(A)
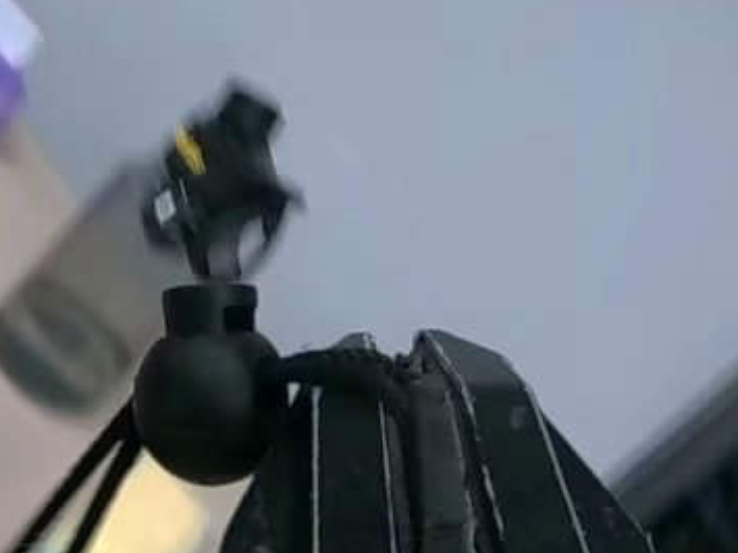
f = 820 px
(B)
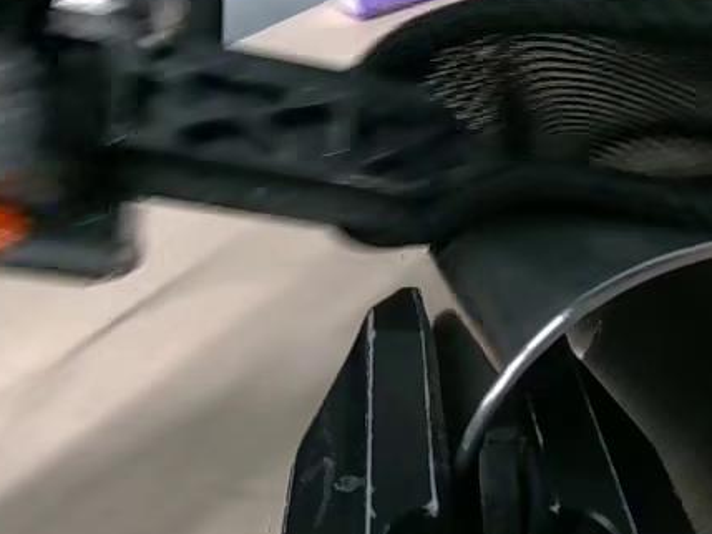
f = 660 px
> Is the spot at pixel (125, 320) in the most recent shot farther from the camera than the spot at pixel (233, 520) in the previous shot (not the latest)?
yep
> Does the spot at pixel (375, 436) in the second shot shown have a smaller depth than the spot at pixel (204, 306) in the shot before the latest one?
yep
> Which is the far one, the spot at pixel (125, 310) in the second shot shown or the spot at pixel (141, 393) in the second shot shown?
the spot at pixel (125, 310) in the second shot shown
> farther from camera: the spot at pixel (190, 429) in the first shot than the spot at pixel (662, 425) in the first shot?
nope
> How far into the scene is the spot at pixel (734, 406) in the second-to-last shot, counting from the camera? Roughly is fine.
75 centimeters
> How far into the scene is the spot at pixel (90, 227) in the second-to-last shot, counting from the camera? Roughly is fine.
44 centimeters
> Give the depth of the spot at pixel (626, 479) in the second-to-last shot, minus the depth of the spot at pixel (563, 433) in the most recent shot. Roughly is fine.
71 centimeters
